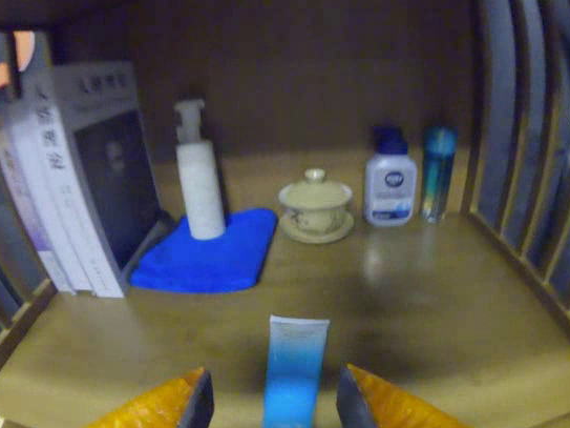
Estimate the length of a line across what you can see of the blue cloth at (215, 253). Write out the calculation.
True size ~ 14.5 cm
Opposite edges: (138, 262), (268, 247)
Size in the image = sqrt((268 - 138)**2 + (262 - 247)**2) = 131 px
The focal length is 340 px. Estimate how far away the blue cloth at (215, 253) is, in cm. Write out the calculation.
Depth = focal length * true size / size in the image = 340 * 14.5 / 131 = 37.6 cm
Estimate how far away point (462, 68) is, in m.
0.323
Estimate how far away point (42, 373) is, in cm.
22.5
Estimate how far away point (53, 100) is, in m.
0.208
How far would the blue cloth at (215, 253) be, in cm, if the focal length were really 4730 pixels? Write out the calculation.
Depth = focal length * true size / size in the image = 4730 * 14.5 / 131 = 523.5 cm
